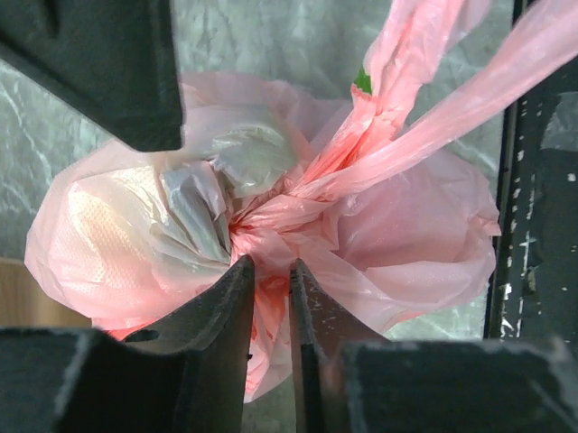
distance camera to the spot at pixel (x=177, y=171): 141 millimetres
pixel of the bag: (x=123, y=234)
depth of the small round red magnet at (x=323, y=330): No small round red magnet in this image
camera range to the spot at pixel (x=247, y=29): 275 millimetres
